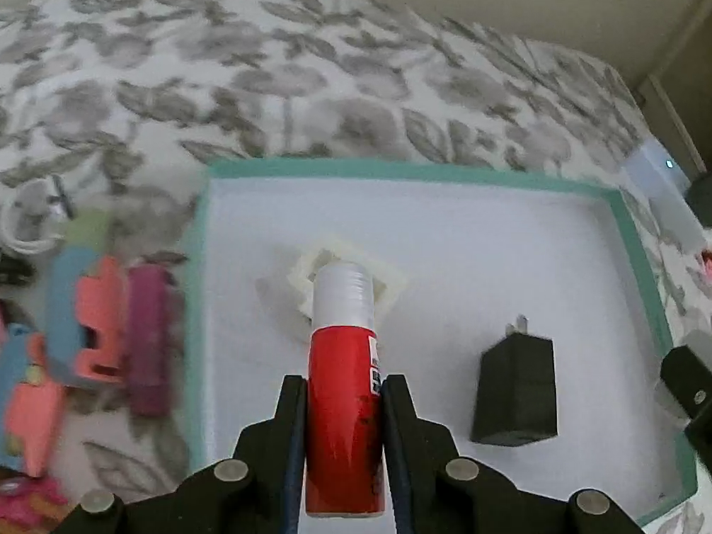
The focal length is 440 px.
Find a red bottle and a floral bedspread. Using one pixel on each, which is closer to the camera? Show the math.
Red bottle: at (342, 415), depth ≈ 10.2 cm
Floral bedspread: at (119, 92), depth ≈ 27.2 cm
Compare the depths: 10.2 < 27.2
Closer: red bottle
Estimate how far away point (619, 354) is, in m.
0.25
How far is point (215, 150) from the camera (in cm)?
26.3
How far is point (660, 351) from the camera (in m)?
0.23
